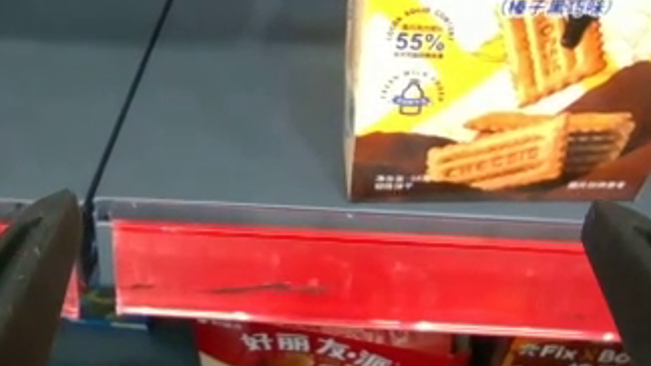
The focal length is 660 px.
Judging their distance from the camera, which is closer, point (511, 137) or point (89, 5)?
point (511, 137)

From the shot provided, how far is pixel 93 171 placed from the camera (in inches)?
10.86

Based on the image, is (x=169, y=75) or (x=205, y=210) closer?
(x=205, y=210)

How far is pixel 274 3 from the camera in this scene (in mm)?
381

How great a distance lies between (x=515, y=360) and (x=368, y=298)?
1.110 ft

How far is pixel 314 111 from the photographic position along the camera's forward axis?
30.6 cm

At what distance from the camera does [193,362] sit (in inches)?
25.68

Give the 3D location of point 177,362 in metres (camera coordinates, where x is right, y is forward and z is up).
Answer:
(-0.152, 0.650, -0.184)

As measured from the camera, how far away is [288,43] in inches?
13.77

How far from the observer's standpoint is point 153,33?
357mm

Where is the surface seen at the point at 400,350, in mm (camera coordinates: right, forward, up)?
(65, 574, -149)

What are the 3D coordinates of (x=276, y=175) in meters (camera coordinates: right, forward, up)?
(-0.021, 0.274, 0.002)

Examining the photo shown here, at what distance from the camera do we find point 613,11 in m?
0.21

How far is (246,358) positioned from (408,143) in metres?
0.44

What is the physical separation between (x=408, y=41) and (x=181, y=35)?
181mm

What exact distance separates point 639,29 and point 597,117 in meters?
0.04

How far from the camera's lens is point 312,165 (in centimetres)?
27.8

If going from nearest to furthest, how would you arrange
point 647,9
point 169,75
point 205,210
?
point 647,9, point 205,210, point 169,75

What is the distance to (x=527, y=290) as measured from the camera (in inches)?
10.20

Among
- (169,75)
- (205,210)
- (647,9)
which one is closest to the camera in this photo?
(647,9)

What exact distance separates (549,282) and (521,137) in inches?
2.35

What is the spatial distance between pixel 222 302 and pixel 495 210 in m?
0.11

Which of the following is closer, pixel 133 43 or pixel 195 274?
pixel 195 274
